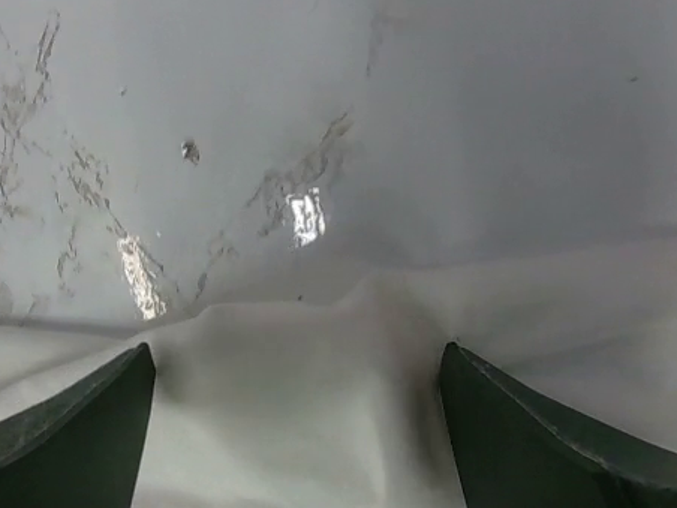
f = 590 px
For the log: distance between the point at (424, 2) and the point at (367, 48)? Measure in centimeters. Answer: 1.6
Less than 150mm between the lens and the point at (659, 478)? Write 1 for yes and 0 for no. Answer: 1
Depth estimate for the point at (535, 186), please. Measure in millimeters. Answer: 138
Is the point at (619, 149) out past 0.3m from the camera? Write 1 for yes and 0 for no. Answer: 0
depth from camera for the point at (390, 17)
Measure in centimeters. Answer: 13.9
